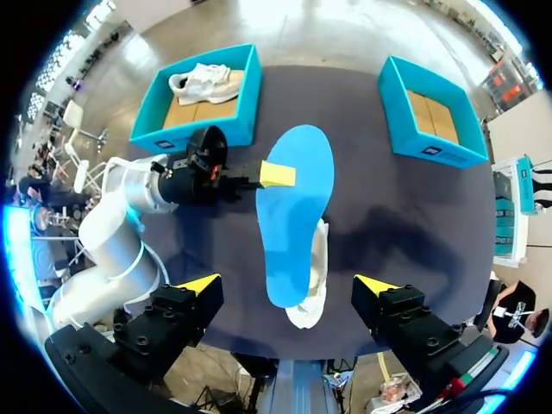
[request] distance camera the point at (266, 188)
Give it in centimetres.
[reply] Maybe 20.9 cm.
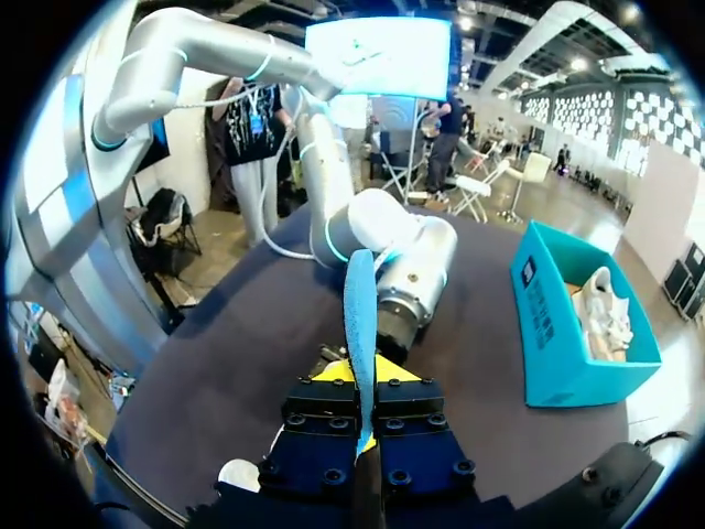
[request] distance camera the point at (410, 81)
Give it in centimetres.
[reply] Maybe 111.3 cm.
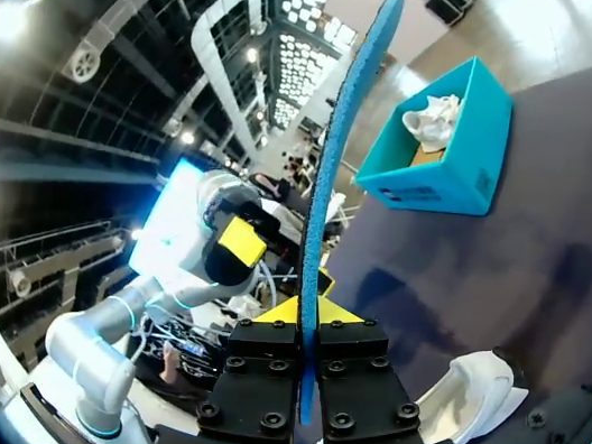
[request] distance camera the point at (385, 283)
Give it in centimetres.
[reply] Maybe 49.5 cm.
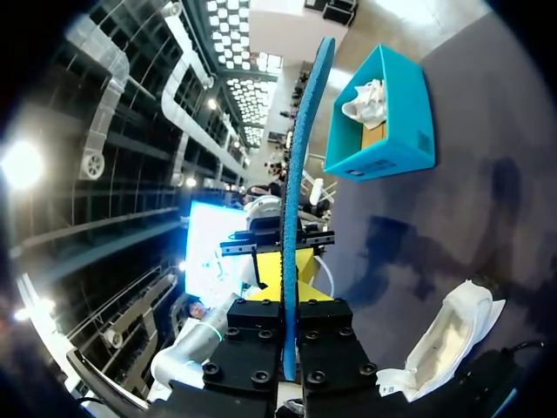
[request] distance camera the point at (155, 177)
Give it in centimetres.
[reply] Maybe 442.3 cm.
